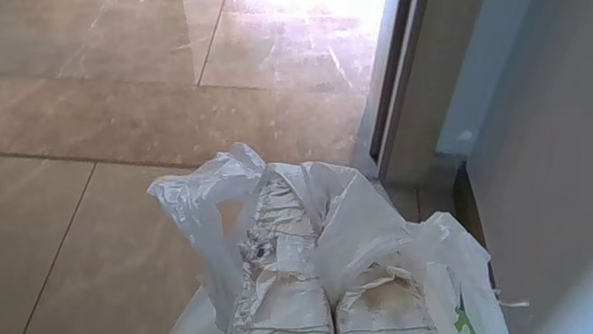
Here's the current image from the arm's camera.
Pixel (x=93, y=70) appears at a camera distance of 49 inches.
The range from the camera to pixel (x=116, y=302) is 32 inches.
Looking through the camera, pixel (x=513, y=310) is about 28 inches away.
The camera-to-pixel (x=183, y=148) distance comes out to 42 inches.
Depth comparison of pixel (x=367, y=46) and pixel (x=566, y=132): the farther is pixel (x=367, y=46).
